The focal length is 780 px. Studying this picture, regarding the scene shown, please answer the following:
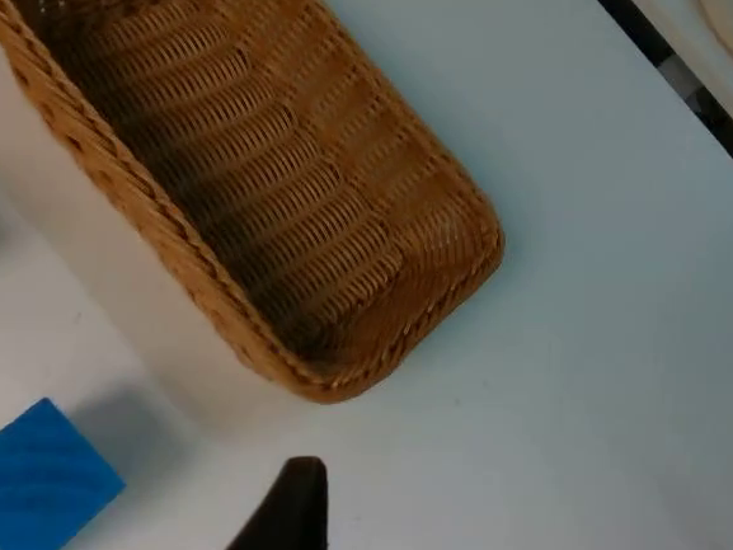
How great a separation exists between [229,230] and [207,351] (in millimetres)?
82

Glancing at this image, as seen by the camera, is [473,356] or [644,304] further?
[644,304]

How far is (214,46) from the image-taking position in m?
0.541

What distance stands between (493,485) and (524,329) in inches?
4.92

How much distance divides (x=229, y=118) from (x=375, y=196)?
109 millimetres

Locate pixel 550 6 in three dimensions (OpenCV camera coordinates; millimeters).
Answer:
(187, -272, 801)

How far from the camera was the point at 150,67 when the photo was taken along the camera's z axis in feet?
1.665

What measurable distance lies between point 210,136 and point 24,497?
0.876 ft

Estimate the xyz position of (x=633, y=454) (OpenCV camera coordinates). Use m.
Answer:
(0.186, 0.125, 0.547)

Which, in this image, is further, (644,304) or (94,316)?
(644,304)

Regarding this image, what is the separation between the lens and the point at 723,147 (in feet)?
2.772

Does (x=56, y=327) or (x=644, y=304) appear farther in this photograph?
(x=644, y=304)

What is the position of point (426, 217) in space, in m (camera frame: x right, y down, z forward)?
(0.039, -0.038, 0.515)

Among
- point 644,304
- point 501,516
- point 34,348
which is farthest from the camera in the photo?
point 644,304

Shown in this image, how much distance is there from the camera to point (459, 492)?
0.463m

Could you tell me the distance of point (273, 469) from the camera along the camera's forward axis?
16.32 inches

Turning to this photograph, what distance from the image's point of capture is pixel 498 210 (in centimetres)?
60.8

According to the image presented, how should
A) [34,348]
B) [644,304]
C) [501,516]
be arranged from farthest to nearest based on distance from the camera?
1. [644,304]
2. [501,516]
3. [34,348]

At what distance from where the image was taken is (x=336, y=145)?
0.531 meters

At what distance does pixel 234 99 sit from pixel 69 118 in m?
0.149

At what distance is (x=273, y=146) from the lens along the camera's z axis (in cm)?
52.3

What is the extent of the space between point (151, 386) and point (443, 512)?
0.595ft

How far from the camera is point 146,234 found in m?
0.429
